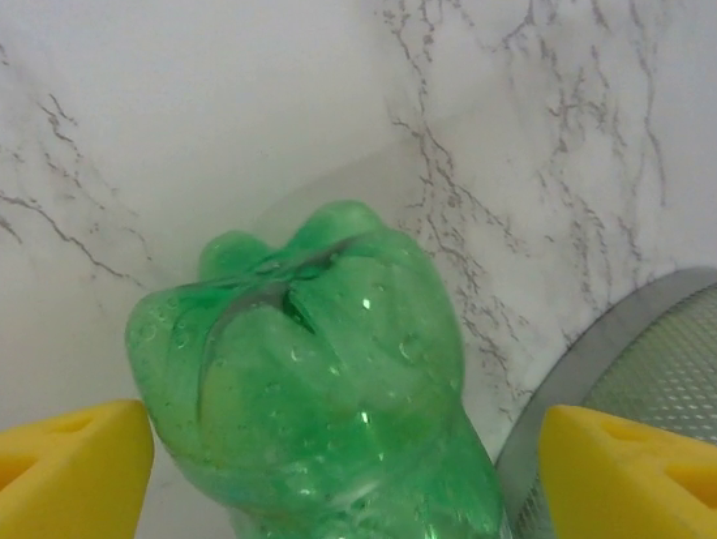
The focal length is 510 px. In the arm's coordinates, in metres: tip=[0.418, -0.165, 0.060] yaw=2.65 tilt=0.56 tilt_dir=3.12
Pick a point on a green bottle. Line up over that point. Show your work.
Green bottle: at (301, 373)
Spot straight below the gripper: (343, 427)
Offset right in the image ≈ -0.009 m
Offset up in the image ≈ 0.015 m
Image right, in the arm's axes = (cos(yaw), sin(yaw)) = (cos(2.65), sin(2.65)) = (-0.882, 0.472)
Image up, in the arm's axes = (-sin(yaw), cos(yaw)) = (-0.472, -0.882)
Move = offset right × image right + offset up × image up = -0.009 × (-0.882, 0.472) + 0.015 × (-0.472, -0.882) = (0.001, -0.017) m
Goal = tip + move = (0.418, -0.165) + (0.001, -0.017) = (0.419, -0.182) m
Distance to move = √(0.001² + (-0.017)²) = 0.017 m
Lined up before moving (within 0.02 m)? 0.017 < 0.02, so yes
